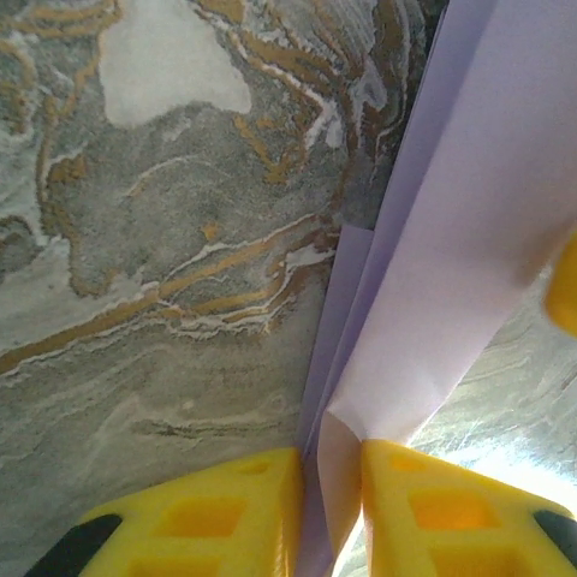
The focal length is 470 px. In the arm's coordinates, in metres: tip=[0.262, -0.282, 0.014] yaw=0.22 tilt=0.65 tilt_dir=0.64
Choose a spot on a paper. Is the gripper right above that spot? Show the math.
Paper: at (541, 93)
Where the gripper would land: (322, 466)
Offset right in the picture ≈ 0.040 m
Offset up in the picture ≈ 0.071 m
Picture right, in the arm's axes = (cos(yaw), sin(yaw)) = (cos(0.22), sin(0.22)) = (0.976, 0.218)
Picture up, in the arm's axes = (-sin(yaw), cos(yaw)) = (-0.218, 0.976)
Move = offset right * picture right + offset up * picture up = 0.040 * (0.976, 0.218) + 0.071 * (-0.218, 0.976) = (0.024, 0.078) m
Target = tip + move = (0.262, -0.282) + (0.024, 0.078) = (0.286, -0.204) m
Length of the move = sqrt(0.024^2 + 0.078^2) = 0.082 m
Lined up (within 0.02 m)? 0.082 >= 0.02, so no
